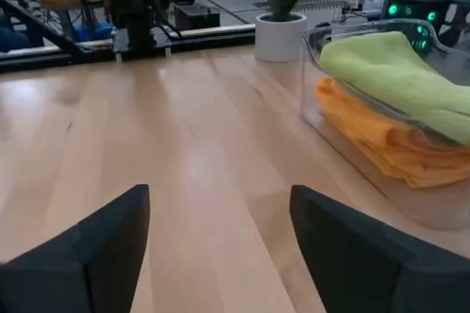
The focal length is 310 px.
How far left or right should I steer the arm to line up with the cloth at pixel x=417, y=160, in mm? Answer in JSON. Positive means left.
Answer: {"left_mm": -190}
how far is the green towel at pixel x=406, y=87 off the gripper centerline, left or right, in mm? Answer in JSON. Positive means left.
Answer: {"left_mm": -171}
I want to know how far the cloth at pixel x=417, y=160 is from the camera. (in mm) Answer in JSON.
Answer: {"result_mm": 276}
